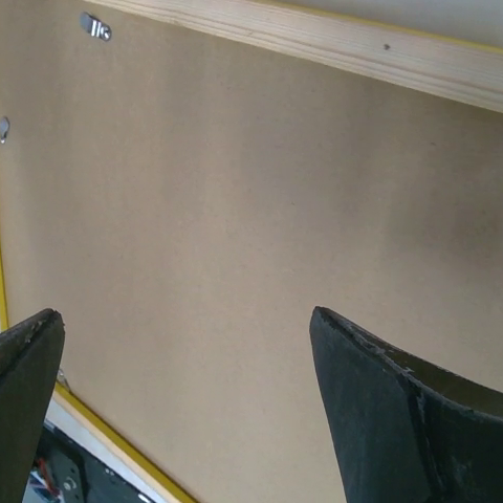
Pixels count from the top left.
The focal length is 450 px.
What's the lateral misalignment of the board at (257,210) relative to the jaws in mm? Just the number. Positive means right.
32
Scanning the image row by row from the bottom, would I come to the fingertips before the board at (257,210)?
yes
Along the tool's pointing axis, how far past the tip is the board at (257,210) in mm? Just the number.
72
